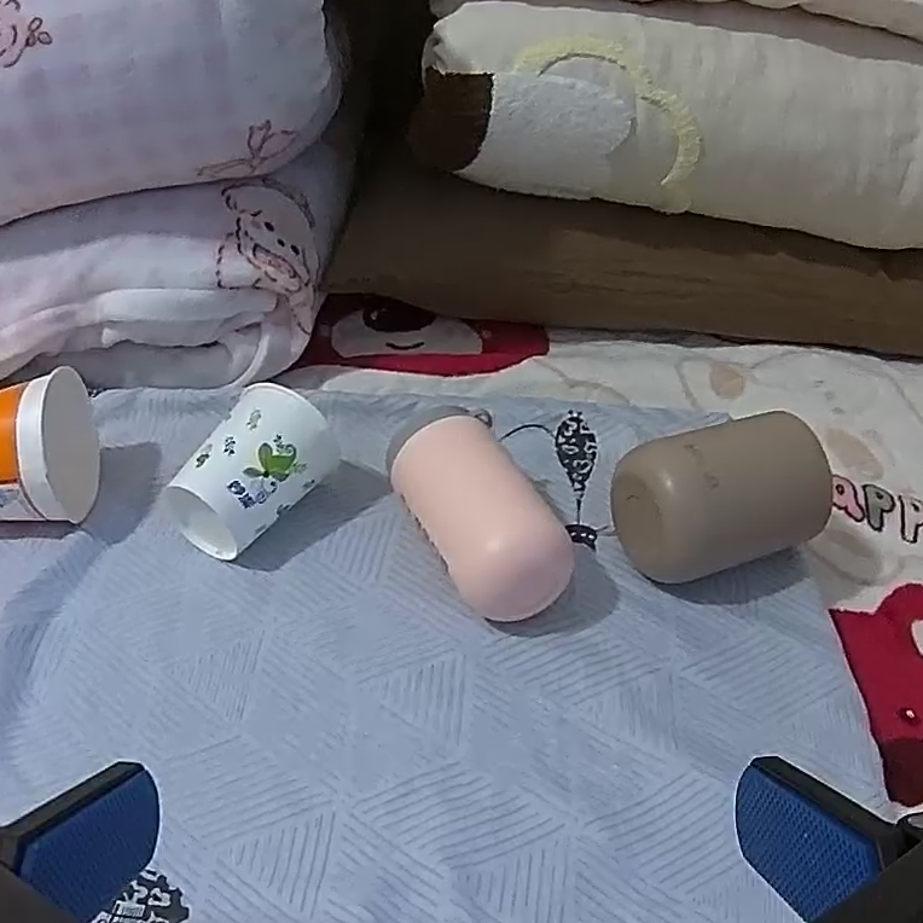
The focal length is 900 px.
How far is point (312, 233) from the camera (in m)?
0.615
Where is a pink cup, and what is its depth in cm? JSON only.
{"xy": [503, 547], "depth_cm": 42.3}
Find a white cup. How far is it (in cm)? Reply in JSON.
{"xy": [274, 450], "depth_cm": 46.1}
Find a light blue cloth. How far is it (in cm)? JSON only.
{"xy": [416, 810], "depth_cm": 38.1}
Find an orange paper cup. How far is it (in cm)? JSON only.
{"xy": [13, 454], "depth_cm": 44.3}
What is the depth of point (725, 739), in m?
0.408
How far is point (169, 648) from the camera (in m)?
0.437
